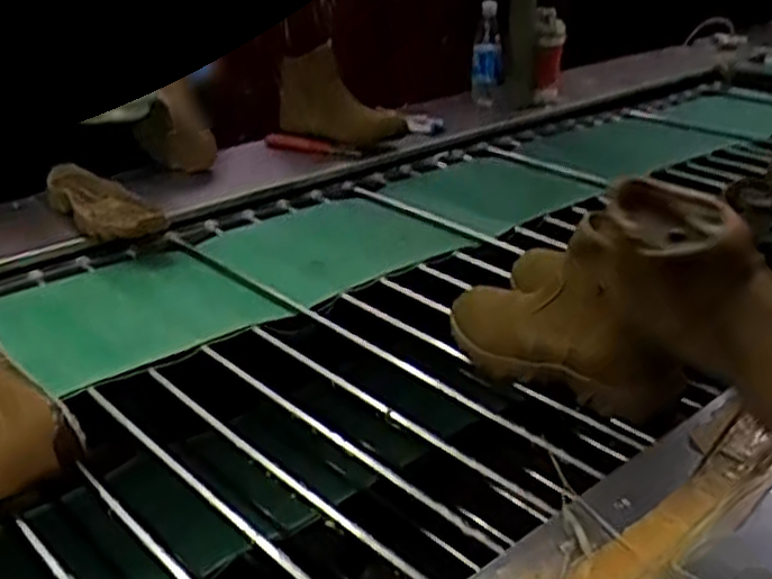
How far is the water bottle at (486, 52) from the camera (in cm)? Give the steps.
Edges: (487, 0), (486, 106)
True span: about 22.2 cm
Apparent span = sqrt((487 - 486)^2 + (106 - 0)^2) = 106 px
Focal length: about 860 px
Distance = focal length * true span / apparent span = 860 * 22.2 / 106 = 180.1 cm
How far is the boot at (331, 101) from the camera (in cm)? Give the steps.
Edges: (279, 116), (405, 116)
True span: about 22.9 cm
Apparent span = 405 - 279 = 126 px
Distance = focal length * true span / apparent span = 860 * 22.9 / 126 = 156.3 cm
